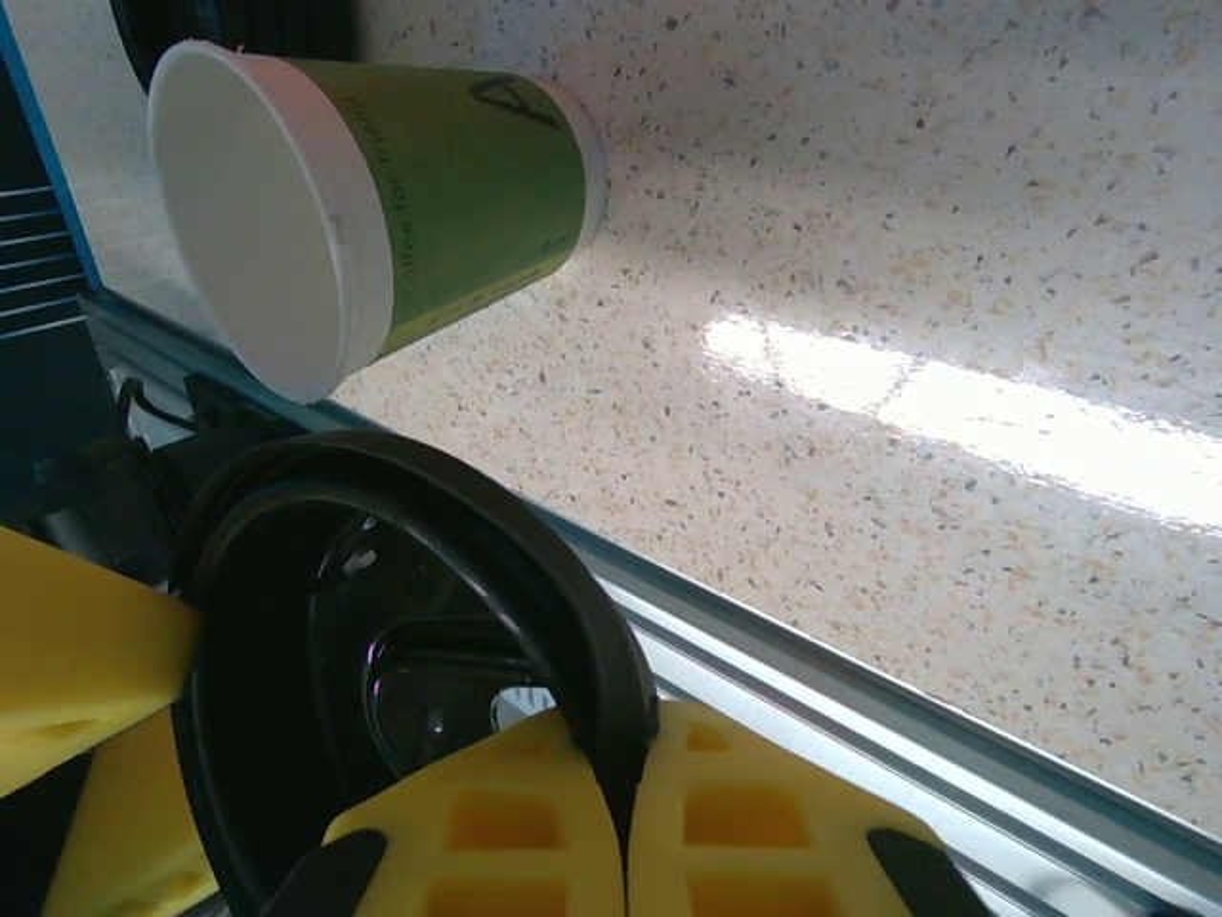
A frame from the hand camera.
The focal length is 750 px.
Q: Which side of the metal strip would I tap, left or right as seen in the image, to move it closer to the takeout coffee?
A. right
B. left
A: A
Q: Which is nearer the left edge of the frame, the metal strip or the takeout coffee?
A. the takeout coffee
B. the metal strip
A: A
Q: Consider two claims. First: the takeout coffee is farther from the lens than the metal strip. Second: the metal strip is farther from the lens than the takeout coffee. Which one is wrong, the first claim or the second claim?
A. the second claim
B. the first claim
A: B
